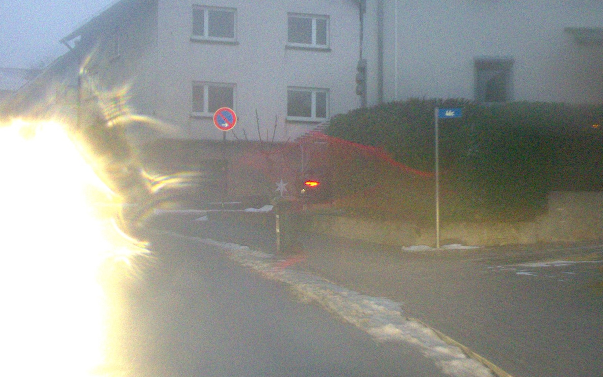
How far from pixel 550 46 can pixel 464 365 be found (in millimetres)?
17357

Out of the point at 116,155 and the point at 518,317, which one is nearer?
the point at 518,317

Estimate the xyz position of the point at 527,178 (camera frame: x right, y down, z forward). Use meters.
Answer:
(3.73, -0.16, 20.79)

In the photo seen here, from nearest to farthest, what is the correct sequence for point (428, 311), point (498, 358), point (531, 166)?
point (498, 358), point (428, 311), point (531, 166)

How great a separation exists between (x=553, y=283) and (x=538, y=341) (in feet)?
13.9

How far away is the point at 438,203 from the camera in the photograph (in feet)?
69.1

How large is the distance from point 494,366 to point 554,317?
2.64 m

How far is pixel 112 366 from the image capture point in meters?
9.78

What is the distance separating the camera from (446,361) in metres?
10.3

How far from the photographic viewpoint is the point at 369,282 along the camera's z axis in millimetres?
16094

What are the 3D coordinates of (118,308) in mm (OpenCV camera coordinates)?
(-1991, 1300, 13699)

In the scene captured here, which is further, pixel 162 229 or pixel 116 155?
pixel 116 155

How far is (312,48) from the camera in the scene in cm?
5051

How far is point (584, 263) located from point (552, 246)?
12.8ft

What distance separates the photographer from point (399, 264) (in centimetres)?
1846

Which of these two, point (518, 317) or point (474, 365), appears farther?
point (518, 317)

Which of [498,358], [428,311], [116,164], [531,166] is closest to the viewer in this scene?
[498,358]

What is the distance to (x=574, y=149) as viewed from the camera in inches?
820

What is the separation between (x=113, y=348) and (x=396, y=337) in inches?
101

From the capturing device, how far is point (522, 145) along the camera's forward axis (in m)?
20.7

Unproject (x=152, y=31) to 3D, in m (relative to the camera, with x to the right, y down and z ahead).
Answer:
(-5.98, -6.28, 50.42)

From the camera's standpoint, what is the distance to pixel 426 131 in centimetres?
2102

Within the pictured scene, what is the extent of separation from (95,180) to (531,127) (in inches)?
1216
